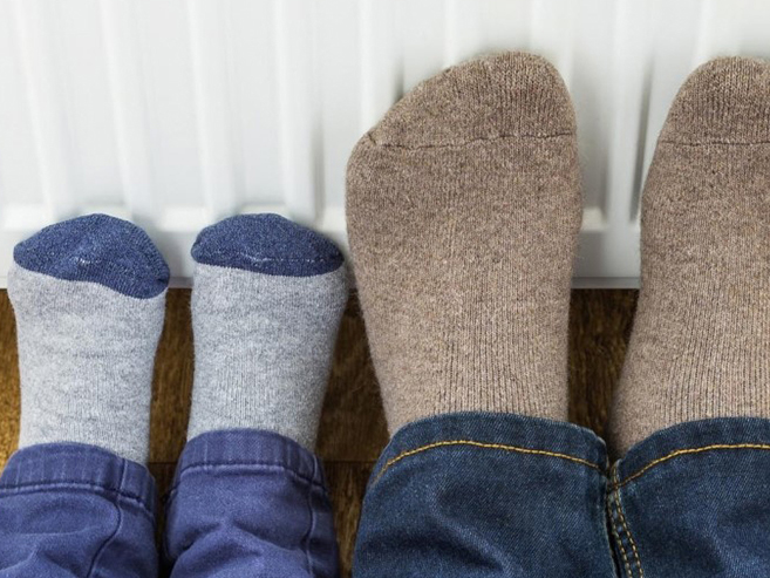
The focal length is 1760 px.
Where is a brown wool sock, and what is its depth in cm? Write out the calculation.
Location: (470, 239)
Edge pixels: (460, 408), (481, 60)
Size in pixels = sqrt((481 - 460)**2 + (408 - 60)**2) = 349 px
Actual size ~ 16.2 cm
Distance = focal length * actual size / size in pixels = 1760 * 16.2 / 349 = 81.7 cm
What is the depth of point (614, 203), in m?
0.828
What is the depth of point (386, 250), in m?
0.829
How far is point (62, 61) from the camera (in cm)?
76.5
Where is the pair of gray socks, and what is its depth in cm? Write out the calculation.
Location: (123, 325)
Edge pixels: (18, 341), (339, 318)
Size in pixels = sqrt((339 - 18)**2 + (341 - 318)**2) = 322 px
Actual size ~ 15.5 cm
Distance = focal length * actual size / size in pixels = 1760 * 15.5 / 322 = 84.7 cm
